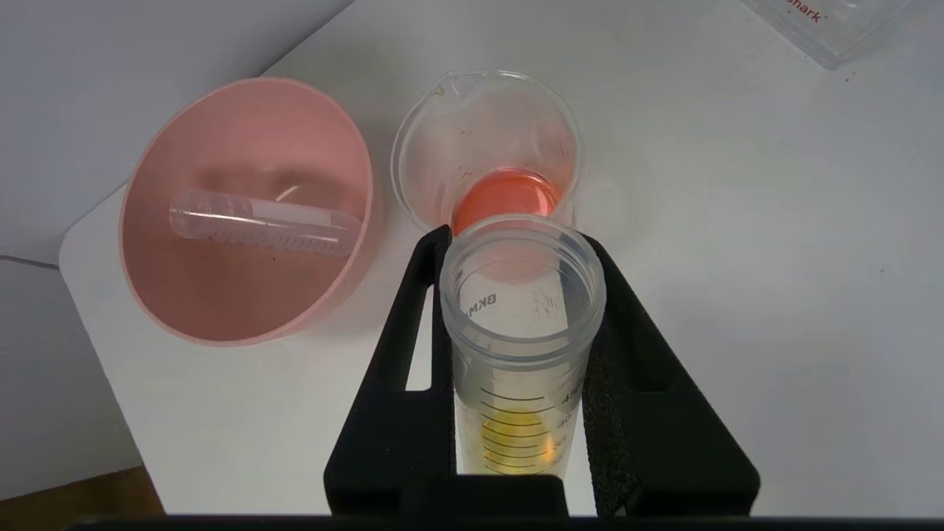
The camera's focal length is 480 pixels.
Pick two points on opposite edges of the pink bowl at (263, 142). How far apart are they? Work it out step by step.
True size ≈ 14.4 cm
Opposite edges: (120, 246), (371, 177)
Apparent size = √((371 - 120)² + (246 - 177)²) = 260 px
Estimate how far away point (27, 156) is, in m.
0.299
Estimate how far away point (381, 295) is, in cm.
31.2
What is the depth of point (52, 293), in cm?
39.5
